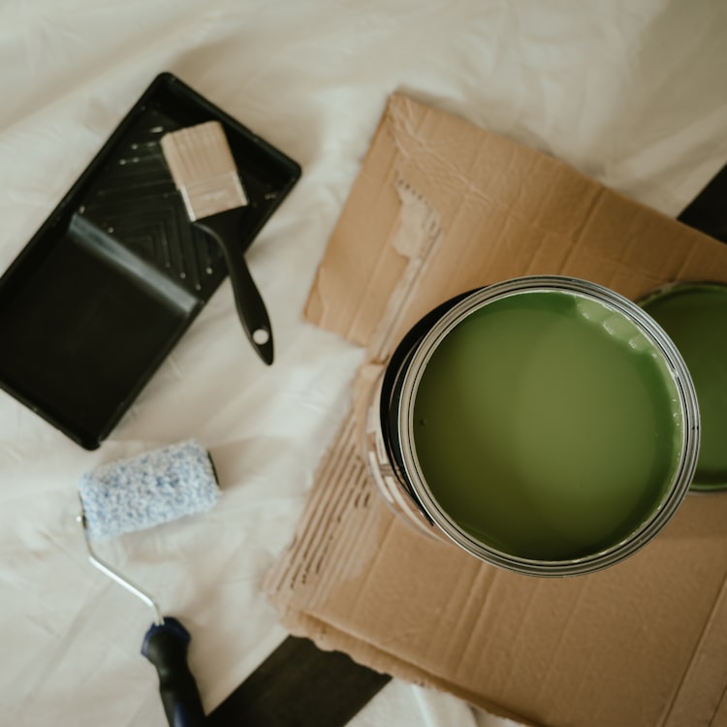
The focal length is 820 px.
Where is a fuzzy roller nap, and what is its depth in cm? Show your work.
Position in the image: (148, 489)
Edge pixels: (84, 510), (214, 470)
Apparent size = √((214 − 84)² + (510 − 470)²) = 136 px
Physical size ≈ 10.4 cm
Distance from the camera = focal length × physical size / apparent size = 820 × 10.4 / 136 = 62.7 cm
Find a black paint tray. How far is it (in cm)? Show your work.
Position in the image: (115, 271)
Edge pixels: (19, 399), (226, 114)
Apparent size = √((226 − 19)² + (399 − 114)²) = 352 px
Physical size ≈ 28.6 cm
Distance from the camera = focal length × physical size / apparent size = 820 × 28.6 / 352 = 66.6 cm
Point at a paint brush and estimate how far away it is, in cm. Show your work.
Position in the image: (219, 214)
Edge pixels: (188, 127), (269, 362)
Apparent size = √((269 − 188)² + (362 − 127)²) = 249 px
Physical size ≈ 19.2 cm
Distance from the camera = focal length × physical size / apparent size = 820 × 19.2 / 249 = 63.2 cm
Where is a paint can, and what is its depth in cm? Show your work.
Position in the image: (536, 426)
Edge pixels: (367, 418), (699, 432)
Apparent size = √((699 − 367)² + (432 − 418)²) = 332 px
Physical size ≈ 20.3 cm
Distance from the camera = focal length × physical size / apparent size = 820 × 20.3 / 332 = 50.1 cm
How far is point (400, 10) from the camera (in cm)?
67.1
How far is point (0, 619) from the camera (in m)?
0.660
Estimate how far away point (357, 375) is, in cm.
66.4
